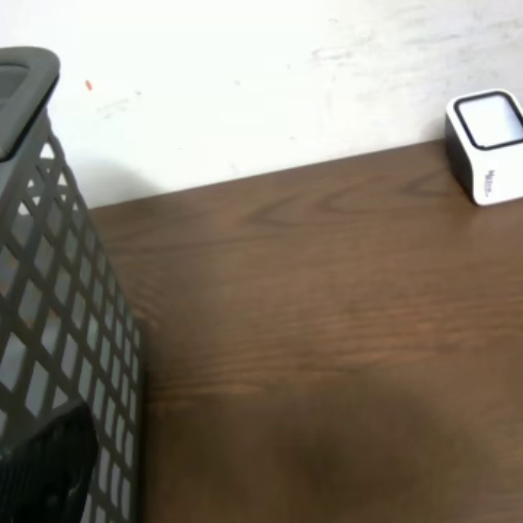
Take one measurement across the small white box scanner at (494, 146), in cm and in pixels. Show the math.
Actual size ≈ 13.8 cm
Edge pixels: (481, 91), (508, 200)
Size in the image = √((508 - 481)² + (200 - 91)²) = 112 px
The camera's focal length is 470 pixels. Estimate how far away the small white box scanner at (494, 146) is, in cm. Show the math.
Distance = focal length × actual size / size in the image = 470 × 13.8 / 112 = 57.9 cm
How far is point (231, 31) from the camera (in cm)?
55.2
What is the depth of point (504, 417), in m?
0.376
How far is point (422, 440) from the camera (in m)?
0.371
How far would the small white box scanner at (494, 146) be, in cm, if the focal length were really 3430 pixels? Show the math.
Distance = focal length × actual size / size in the image = 3430 × 13.8 / 112 = 422.6 cm
